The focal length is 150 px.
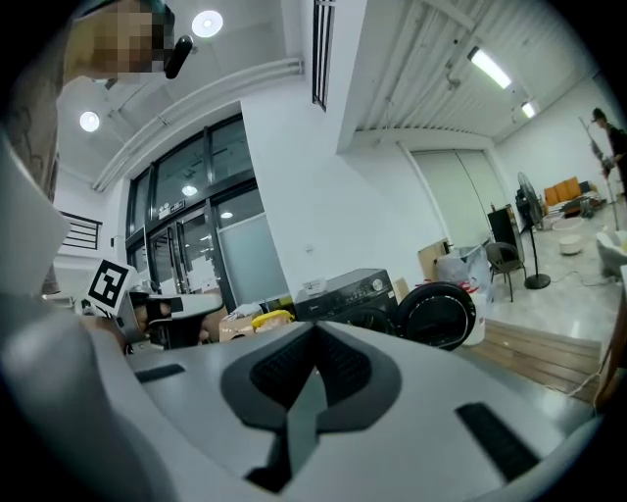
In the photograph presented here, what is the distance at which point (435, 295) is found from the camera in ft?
2.049

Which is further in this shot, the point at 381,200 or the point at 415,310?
the point at 381,200

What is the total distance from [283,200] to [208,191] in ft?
4.582

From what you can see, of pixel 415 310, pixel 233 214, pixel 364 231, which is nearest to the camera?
pixel 415 310

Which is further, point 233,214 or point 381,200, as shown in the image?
point 233,214

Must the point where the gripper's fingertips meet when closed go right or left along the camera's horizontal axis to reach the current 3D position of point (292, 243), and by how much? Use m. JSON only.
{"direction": "left", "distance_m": 0.227}

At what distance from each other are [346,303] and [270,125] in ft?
8.675

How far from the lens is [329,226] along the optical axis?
173.8 centimetres

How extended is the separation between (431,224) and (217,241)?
123.51 inches

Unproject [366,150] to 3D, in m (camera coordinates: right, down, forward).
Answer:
(0.798, -1.423, 1.868)

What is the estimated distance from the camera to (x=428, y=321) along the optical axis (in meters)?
0.640

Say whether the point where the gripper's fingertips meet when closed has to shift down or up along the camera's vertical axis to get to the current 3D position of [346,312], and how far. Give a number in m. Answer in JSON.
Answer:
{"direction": "down", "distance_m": 0.306}

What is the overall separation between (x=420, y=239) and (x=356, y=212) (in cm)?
97.2

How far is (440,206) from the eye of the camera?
1.931 m

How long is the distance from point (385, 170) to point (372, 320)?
1967 millimetres

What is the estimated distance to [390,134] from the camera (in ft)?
6.015

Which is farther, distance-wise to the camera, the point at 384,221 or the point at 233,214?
the point at 233,214

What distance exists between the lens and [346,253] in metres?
1.706

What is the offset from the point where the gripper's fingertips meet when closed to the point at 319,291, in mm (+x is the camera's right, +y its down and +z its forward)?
(51, 210, 753)

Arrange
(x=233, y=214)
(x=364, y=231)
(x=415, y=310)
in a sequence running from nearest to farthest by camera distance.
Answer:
(x=415, y=310), (x=364, y=231), (x=233, y=214)

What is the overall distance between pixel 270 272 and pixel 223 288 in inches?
29.63

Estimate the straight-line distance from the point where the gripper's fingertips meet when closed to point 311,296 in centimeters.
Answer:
76.6

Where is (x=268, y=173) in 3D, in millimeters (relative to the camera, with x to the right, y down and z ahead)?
(-581, -997, 1814)

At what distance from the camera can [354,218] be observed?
5.735 ft

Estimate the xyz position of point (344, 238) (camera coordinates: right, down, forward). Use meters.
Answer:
(0.378, -0.105, 1.723)

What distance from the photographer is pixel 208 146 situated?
2.282 meters

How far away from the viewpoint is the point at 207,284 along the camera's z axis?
1938mm
